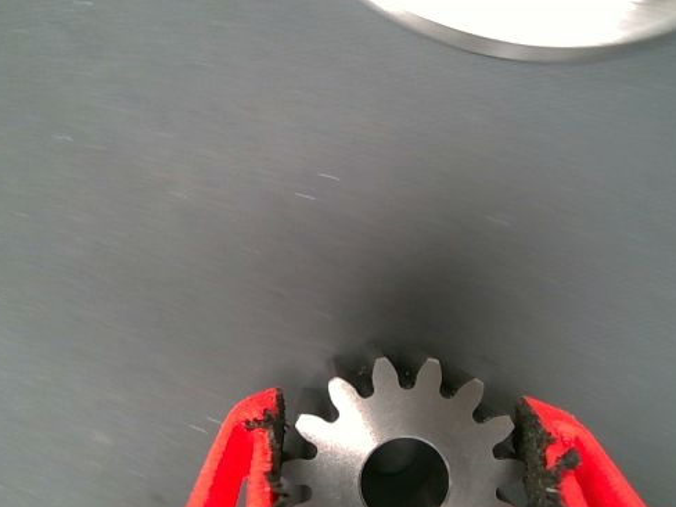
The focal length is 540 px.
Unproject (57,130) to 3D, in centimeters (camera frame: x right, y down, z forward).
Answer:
(-6.0, -2.6, 11.7)

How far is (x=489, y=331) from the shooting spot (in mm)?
118

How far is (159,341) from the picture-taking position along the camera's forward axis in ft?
0.375

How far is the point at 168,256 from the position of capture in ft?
0.380

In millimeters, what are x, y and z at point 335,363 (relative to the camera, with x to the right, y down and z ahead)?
(0, 24, 115)

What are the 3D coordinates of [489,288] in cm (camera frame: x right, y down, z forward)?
(3.4, 0.8, 11.9)

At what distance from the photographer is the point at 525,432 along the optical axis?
9.3 centimetres

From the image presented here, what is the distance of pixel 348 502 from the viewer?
87 mm

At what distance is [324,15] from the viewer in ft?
0.400

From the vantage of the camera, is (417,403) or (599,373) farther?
(599,373)

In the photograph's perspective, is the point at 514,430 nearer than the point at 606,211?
Yes

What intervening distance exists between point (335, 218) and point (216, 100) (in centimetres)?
3.6

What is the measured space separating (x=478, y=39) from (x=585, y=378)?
7.9cm

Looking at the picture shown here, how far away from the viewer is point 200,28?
12.0 cm

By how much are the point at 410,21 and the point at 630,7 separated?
0.161 ft

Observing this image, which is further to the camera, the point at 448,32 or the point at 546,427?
the point at 448,32

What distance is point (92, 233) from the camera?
0.115 metres

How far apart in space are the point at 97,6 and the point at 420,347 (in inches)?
4.01

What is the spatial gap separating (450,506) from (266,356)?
0.048 metres

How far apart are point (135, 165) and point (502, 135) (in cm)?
8.1

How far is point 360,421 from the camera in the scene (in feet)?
0.302
